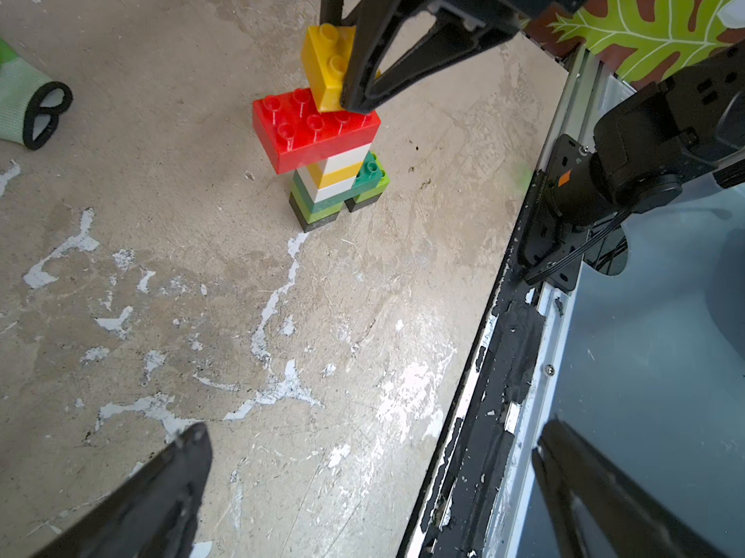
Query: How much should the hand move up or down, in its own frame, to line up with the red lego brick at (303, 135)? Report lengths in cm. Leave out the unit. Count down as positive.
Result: -5.8
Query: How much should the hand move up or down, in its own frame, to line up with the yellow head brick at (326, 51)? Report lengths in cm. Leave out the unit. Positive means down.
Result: -9.4
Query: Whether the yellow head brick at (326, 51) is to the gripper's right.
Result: No
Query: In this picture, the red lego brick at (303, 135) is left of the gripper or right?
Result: left
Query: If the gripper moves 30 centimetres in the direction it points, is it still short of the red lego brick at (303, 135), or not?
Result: No
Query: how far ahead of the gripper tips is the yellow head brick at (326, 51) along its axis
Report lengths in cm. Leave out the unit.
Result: 12.1
